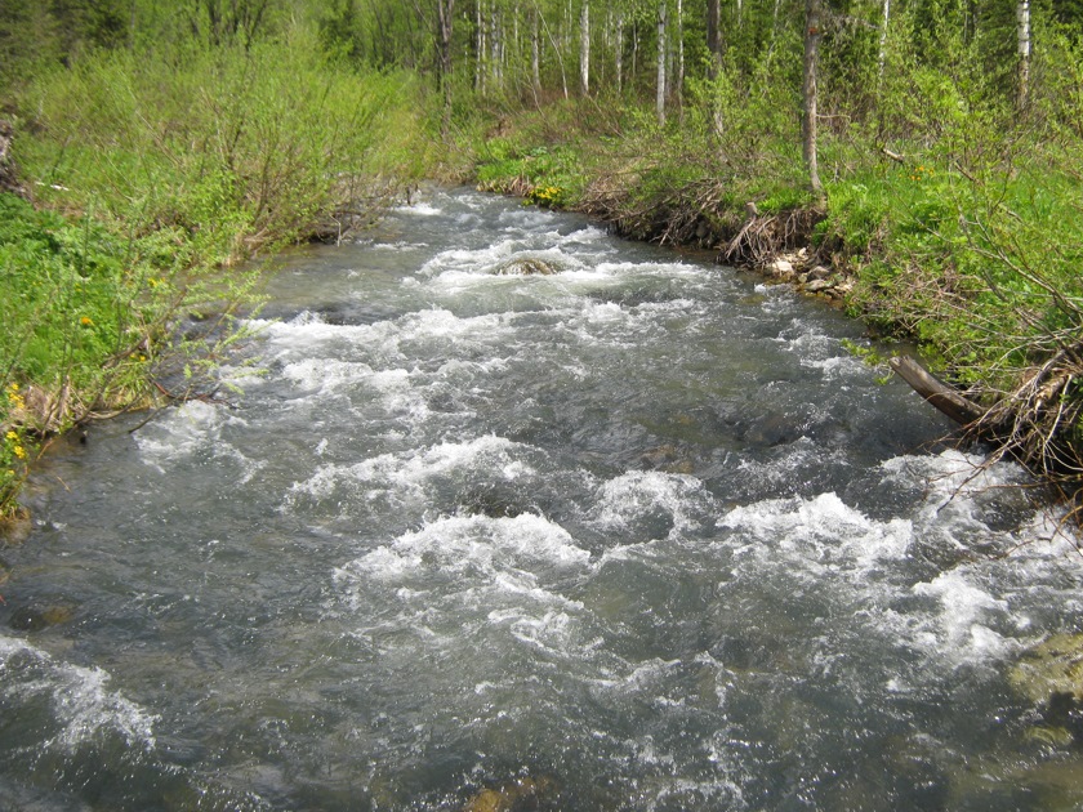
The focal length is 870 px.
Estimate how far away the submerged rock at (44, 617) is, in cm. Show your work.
Opposite edges: (10, 619), (71, 617)
Physical span ≈ 38.2 cm
Span in pixels = √((71 - 10)² + (619 - 617)²) = 61 px
Depth = focal length · physical span / span in pixels = 870 · 38.2 / 61 = 544.8 cm
